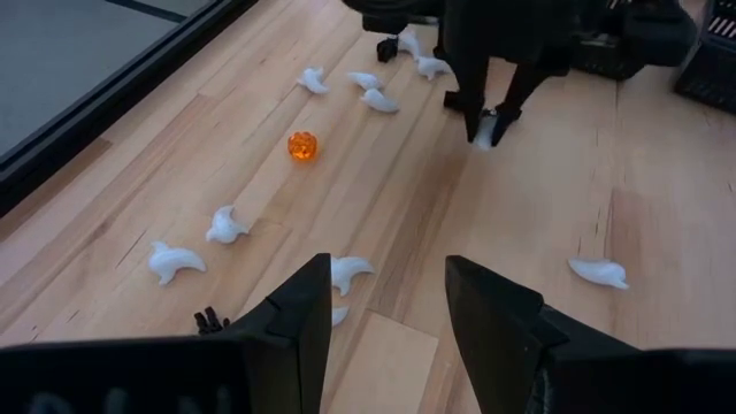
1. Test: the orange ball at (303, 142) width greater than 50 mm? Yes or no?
No.
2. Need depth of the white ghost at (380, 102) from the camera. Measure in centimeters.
31.7 cm or so.
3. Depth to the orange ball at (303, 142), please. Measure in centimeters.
Its depth is about 28.4 cm.
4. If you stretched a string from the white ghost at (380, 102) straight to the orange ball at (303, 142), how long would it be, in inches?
That's roughly 3.1 in.
